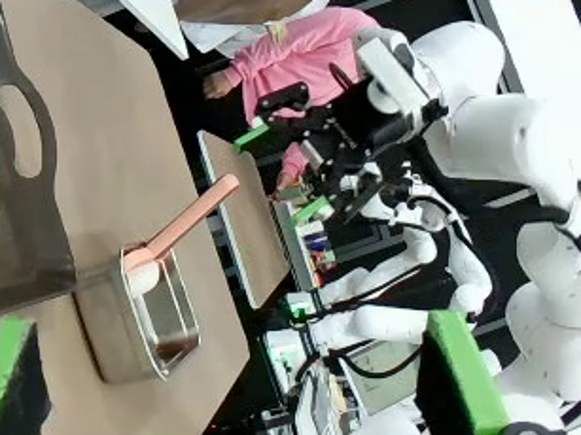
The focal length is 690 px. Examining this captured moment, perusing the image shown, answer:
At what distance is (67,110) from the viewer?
0.711m

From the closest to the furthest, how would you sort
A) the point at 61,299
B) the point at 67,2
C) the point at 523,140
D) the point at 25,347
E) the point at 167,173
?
the point at 25,347 → the point at 61,299 → the point at 523,140 → the point at 67,2 → the point at 167,173

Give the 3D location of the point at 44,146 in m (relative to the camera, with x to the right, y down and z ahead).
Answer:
(-0.211, -0.059, 0.563)

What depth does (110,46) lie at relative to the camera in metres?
0.969

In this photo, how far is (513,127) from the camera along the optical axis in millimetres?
683

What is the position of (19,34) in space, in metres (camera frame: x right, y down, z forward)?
(-0.271, -0.181, 0.636)

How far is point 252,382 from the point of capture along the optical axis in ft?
6.797

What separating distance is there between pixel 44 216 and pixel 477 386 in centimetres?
47.4

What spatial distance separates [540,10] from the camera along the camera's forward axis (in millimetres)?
4483

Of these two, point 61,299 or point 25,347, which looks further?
point 61,299

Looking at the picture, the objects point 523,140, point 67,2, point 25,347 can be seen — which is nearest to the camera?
point 25,347

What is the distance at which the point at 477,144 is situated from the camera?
72.2 cm

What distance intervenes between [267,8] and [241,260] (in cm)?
79.4

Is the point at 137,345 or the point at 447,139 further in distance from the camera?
the point at 447,139

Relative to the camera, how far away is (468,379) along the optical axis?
0.422 feet

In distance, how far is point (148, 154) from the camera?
996 mm

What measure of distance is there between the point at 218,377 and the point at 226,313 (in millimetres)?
187

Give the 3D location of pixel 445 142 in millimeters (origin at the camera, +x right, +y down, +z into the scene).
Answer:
(174, -81, 753)

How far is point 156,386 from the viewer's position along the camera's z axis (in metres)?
0.714

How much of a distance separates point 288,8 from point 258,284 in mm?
908

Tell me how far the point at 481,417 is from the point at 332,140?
0.580 meters

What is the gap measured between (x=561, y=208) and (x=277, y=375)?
4.949 feet

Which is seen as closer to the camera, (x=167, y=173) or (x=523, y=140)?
(x=523, y=140)
